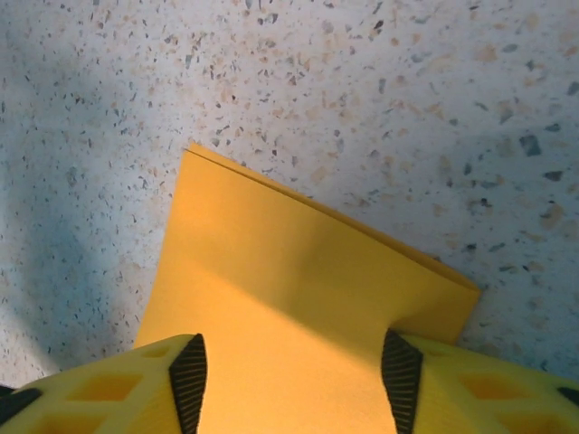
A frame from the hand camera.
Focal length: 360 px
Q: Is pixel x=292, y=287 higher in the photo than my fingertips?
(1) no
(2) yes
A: 2
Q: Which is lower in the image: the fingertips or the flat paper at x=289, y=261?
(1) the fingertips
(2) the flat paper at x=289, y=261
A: 1
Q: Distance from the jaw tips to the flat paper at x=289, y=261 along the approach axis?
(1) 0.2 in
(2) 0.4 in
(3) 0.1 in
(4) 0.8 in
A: 4
